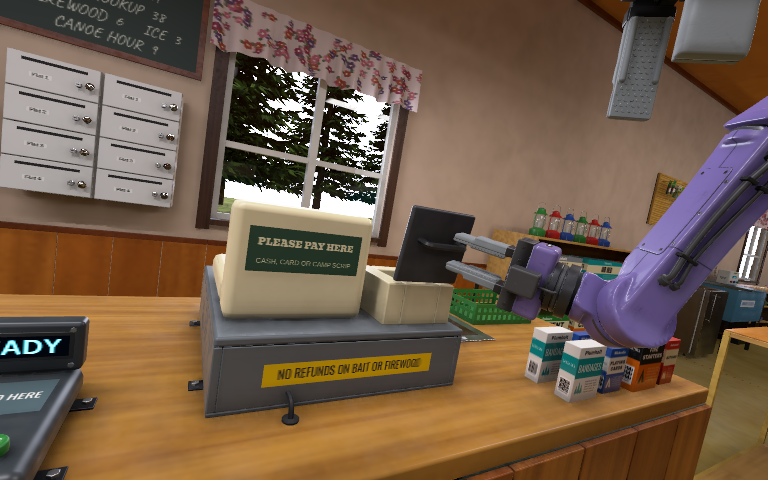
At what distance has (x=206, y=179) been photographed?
1960 millimetres

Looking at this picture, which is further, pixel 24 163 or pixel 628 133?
pixel 628 133

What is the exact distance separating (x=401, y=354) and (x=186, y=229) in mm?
1837

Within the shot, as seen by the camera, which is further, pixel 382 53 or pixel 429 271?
pixel 382 53

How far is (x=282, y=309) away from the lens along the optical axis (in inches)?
19.27

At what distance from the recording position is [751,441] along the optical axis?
2.44 meters

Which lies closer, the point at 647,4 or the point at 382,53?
the point at 647,4

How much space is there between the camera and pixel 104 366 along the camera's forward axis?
0.49 metres

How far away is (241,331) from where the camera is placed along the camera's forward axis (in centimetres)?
43.6

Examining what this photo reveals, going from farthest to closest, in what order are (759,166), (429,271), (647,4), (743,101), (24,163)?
1. (743,101)
2. (24,163)
3. (429,271)
4. (759,166)
5. (647,4)

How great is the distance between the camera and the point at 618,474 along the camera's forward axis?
0.61 m

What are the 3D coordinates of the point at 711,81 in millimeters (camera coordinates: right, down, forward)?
(3932, -1903, 4227)

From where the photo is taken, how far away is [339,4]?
2161 mm

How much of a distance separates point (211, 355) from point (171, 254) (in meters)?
1.81

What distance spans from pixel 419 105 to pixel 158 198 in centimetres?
176.0

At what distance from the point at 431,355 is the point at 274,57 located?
201.9 centimetres

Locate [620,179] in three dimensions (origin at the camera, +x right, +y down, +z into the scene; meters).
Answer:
(2.596, -0.664, 3.865)

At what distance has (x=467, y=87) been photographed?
2.71m

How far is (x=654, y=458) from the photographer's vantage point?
67.4 cm

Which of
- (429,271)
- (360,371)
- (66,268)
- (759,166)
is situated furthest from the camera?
(66,268)

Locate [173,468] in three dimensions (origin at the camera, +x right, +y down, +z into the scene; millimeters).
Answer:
(-203, 220, 339)

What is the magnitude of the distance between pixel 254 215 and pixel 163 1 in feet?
6.45

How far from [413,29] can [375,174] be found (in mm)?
1020
